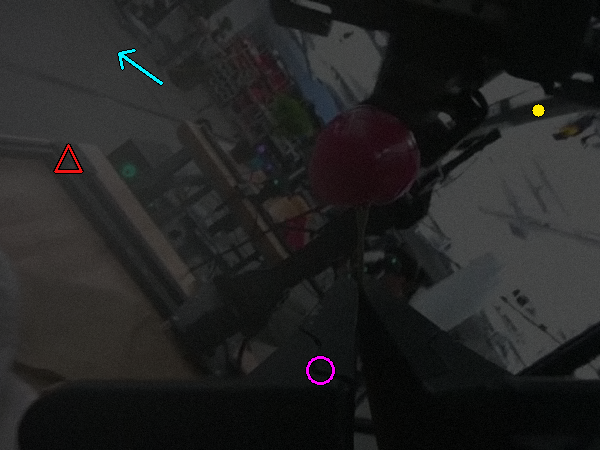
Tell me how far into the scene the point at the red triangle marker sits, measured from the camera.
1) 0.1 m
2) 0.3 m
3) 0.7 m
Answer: 3)
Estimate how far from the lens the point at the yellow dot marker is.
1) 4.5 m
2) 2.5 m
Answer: 2)
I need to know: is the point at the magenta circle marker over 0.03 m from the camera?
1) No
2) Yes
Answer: 2)
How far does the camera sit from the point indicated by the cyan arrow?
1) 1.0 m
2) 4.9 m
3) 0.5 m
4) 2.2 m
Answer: 2)
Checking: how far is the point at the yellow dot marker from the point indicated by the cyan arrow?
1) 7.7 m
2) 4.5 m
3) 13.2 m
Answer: 2)
